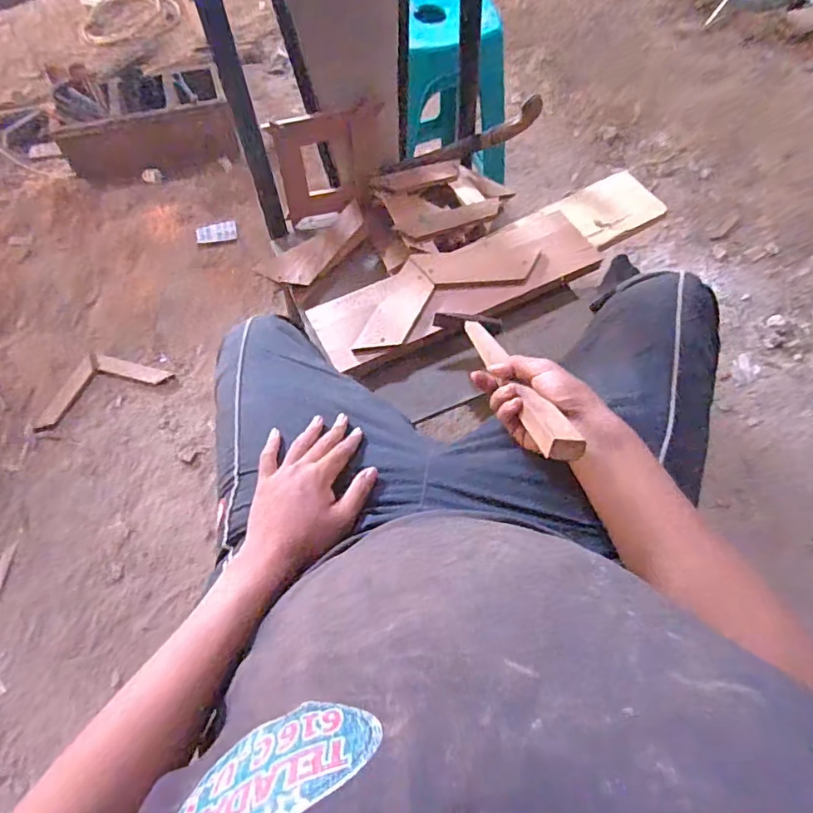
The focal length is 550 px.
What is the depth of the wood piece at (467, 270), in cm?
78.4
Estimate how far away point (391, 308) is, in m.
0.740
